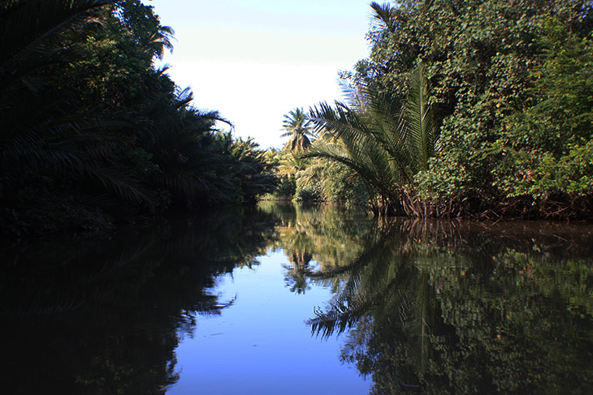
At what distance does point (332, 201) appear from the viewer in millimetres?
36094

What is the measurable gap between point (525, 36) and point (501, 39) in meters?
0.56

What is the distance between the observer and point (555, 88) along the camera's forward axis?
926 cm

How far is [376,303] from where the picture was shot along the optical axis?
10.8ft

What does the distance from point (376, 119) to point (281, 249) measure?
7.08 metres

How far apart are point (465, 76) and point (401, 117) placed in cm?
198

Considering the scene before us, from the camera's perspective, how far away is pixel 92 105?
9609 mm

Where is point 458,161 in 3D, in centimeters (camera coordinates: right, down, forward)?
(413, -91, 1129)

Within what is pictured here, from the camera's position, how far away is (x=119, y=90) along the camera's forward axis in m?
10.5

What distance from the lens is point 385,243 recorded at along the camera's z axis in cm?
707

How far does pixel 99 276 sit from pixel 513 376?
3.73m

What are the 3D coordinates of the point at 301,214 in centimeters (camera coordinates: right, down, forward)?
(22, 73, 1883)

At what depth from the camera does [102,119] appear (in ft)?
28.3

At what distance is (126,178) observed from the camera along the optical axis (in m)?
9.77

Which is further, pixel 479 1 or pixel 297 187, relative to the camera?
pixel 297 187

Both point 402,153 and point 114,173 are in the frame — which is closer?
point 114,173

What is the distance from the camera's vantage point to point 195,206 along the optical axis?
1989 cm

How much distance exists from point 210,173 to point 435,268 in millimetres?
14002

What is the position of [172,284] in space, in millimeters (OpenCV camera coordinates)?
(-1112, 780, 3973)

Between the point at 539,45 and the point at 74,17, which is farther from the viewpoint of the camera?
the point at 539,45

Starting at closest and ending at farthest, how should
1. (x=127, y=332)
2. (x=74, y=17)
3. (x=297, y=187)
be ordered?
(x=127, y=332) < (x=74, y=17) < (x=297, y=187)

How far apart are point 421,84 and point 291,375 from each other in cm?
1081

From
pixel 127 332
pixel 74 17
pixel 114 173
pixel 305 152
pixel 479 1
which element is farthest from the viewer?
pixel 305 152
